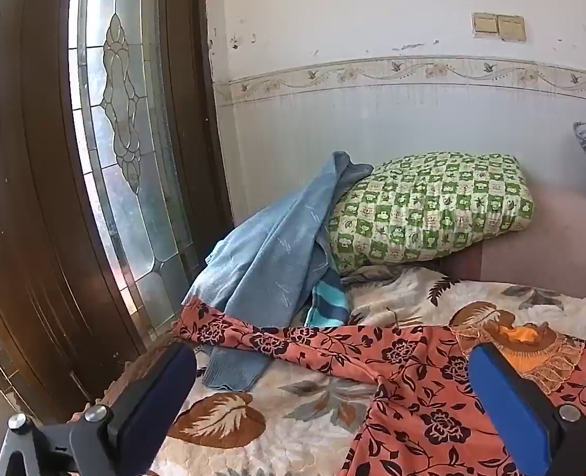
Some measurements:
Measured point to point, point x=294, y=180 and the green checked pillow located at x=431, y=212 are 67.4cm apart.
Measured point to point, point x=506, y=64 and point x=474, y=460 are 102.3cm apart.
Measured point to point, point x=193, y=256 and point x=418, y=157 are 87.4cm apart.
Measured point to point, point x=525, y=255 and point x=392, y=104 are 62.6cm apart.
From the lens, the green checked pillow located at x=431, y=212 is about 66.8cm away.
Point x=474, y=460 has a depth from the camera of 29.3cm.
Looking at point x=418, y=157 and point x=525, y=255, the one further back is point x=418, y=157.
